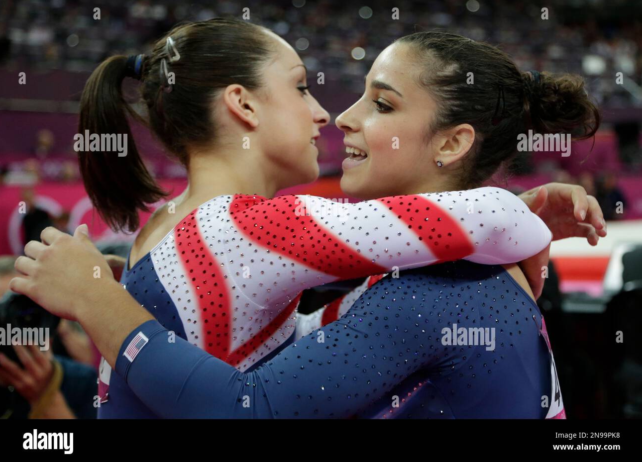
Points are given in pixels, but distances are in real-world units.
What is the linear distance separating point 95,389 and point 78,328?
645 millimetres

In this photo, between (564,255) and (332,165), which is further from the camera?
(332,165)

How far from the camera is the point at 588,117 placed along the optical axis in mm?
1279

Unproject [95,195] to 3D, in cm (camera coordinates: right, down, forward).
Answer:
(-52, -8, 146)

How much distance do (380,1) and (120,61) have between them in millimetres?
13116

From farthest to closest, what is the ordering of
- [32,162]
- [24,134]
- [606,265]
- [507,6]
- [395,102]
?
[507,6] > [24,134] > [32,162] > [606,265] > [395,102]

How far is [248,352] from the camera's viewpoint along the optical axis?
1.14 meters

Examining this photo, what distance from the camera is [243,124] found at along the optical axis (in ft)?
4.28

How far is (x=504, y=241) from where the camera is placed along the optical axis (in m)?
1.00

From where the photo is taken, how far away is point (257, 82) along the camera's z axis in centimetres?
131

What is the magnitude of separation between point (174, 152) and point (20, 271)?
426mm

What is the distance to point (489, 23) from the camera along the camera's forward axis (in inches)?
548

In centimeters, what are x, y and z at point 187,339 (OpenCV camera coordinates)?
(-23, 19, 109)

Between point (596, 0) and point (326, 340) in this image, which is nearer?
point (326, 340)

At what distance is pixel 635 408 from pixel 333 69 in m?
8.85

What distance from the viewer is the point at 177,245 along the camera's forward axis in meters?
1.10

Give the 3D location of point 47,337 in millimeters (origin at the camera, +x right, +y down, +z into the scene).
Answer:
(-594, 232, 1369)

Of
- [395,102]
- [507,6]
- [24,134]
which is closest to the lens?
[395,102]

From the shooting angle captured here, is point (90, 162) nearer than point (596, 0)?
Yes

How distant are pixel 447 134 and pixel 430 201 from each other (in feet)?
0.86

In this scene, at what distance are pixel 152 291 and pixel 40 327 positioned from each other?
373 mm

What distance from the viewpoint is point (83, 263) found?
1.07m

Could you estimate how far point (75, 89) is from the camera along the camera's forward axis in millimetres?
7358
